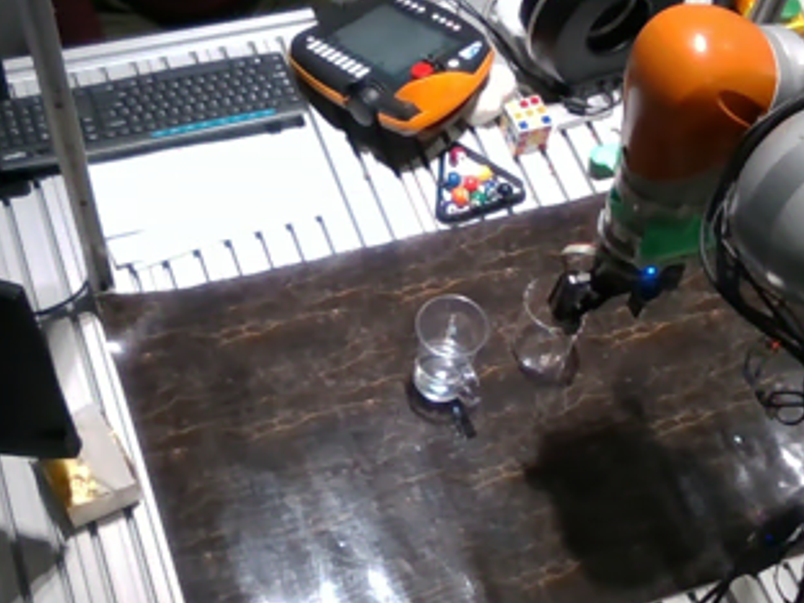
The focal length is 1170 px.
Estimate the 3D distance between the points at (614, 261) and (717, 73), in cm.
28.0
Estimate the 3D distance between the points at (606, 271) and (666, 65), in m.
0.290
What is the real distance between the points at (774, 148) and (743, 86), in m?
0.109
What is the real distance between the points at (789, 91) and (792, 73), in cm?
1.6
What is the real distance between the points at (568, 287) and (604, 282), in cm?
4.0
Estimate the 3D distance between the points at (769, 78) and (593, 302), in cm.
34.4
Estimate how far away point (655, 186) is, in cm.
106.1
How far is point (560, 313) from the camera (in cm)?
126.4
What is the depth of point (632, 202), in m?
1.106
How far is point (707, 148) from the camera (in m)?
0.990
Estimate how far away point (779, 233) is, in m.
0.850
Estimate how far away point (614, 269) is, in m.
1.202
